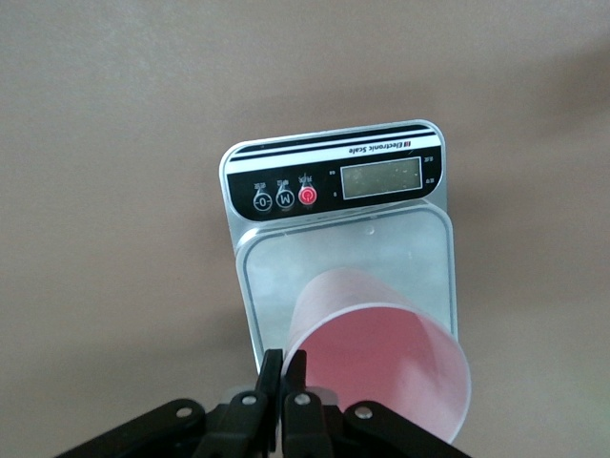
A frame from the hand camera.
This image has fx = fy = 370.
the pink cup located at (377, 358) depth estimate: 22 cm.
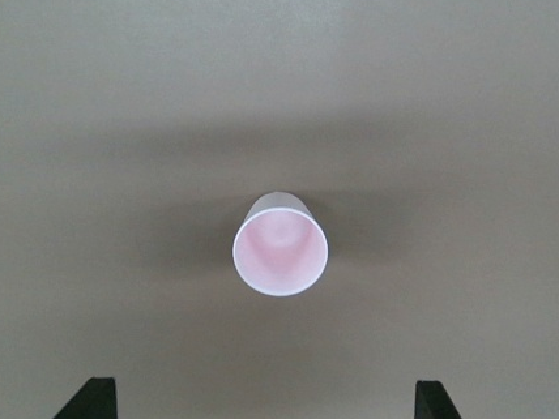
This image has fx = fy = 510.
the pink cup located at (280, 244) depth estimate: 49 cm.
